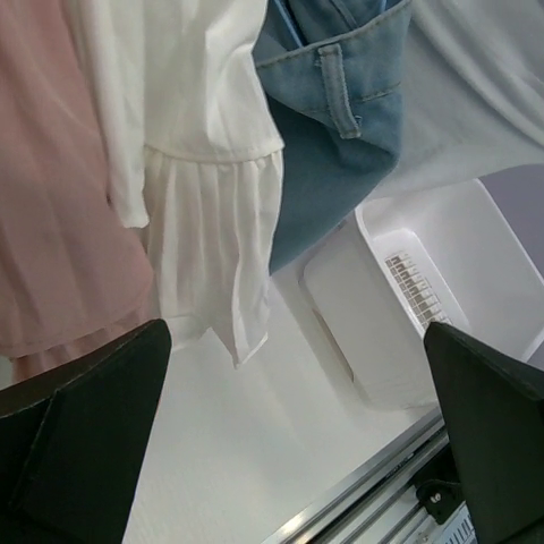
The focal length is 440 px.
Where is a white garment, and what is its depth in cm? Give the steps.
Position in the image: (214, 161)
Edges: (117, 186), (281, 166)
Size in pixels = sqrt((281 - 117)^2 + (186 - 166)^2) = 165 px
Actual size ≈ 8.0 cm
Distance = focal length * actual size / size in pixels = 440 * 8.0 / 165 = 21.3 cm
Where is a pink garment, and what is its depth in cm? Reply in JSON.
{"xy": [45, 272], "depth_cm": 17.9}
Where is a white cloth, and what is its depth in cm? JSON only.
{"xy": [493, 65], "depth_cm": 37.2}
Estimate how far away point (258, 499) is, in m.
0.47
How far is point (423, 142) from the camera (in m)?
0.44
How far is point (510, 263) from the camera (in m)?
0.72
